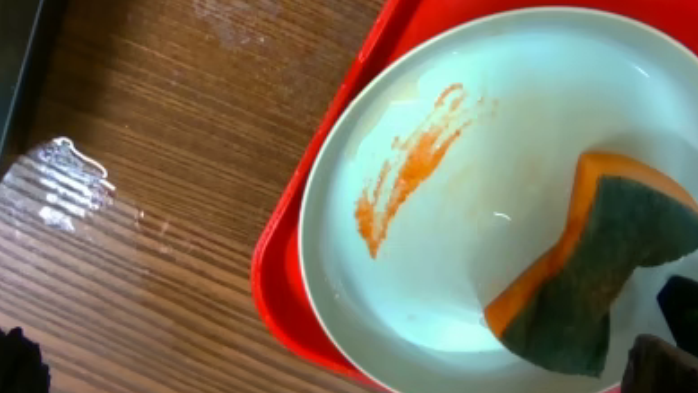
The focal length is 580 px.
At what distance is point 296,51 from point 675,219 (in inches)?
6.24

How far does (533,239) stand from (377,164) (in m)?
0.079

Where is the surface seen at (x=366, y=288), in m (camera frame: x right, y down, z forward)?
(0.008, 0.041, 0.270)

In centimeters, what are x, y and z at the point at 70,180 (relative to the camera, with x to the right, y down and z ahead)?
(-11.8, -0.7, 24.5)

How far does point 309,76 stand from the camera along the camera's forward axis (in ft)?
0.756

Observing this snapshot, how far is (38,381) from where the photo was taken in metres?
0.096

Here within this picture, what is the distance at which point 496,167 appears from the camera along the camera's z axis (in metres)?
0.247

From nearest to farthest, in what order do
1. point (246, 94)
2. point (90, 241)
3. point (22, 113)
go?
point (22, 113)
point (246, 94)
point (90, 241)

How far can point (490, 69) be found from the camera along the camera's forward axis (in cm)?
22.9

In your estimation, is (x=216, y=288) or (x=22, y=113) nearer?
(x=22, y=113)

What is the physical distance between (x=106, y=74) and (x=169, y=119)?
30 millimetres

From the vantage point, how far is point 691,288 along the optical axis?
0.798 ft

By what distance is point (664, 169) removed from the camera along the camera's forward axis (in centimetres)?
24.9

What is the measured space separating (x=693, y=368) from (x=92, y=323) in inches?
10.20

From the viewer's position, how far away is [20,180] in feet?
0.800

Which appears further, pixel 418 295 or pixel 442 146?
pixel 418 295

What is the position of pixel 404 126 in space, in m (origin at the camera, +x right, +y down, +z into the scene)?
(0.023, -0.029, 0.238)

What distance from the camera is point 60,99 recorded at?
0.230 meters

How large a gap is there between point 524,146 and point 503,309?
73 mm

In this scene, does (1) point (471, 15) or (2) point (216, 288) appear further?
(2) point (216, 288)

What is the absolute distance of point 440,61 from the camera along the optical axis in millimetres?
227

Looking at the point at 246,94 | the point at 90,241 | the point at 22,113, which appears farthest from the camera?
the point at 90,241

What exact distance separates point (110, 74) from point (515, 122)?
0.540 feet
